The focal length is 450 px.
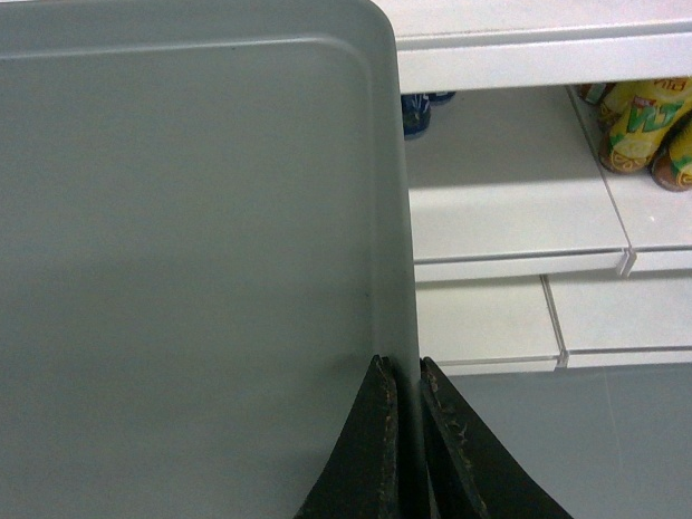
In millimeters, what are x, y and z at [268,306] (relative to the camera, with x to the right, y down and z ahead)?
(-20, 12, 116)

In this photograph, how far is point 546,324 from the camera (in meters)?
0.802

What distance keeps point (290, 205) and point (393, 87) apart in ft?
0.166

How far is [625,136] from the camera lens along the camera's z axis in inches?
23.17

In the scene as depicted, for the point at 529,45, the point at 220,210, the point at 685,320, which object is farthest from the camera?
the point at 685,320

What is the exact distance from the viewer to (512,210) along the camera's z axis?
2.025ft

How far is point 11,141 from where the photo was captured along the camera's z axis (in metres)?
0.150

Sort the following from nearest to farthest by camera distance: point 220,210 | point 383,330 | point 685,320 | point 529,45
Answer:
point 383,330, point 220,210, point 529,45, point 685,320

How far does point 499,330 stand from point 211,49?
2.446ft

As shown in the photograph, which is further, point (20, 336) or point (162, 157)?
point (162, 157)

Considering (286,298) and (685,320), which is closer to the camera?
(286,298)

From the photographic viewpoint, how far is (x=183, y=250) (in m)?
0.125

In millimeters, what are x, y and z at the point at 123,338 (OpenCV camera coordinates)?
(-57, 20, 114)

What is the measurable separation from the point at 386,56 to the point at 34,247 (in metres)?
0.122

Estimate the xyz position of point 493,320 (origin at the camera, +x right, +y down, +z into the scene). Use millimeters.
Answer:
(272, 113, 814)

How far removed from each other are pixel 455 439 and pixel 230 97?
0.131 m

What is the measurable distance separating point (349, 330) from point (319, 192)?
1.74 inches

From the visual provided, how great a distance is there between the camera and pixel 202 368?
109 mm

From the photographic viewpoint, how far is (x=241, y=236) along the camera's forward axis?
4.97 inches

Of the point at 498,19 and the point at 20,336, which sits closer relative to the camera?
the point at 20,336

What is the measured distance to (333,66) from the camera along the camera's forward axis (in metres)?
0.159

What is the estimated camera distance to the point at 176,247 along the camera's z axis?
126 millimetres

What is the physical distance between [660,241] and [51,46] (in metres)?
0.666
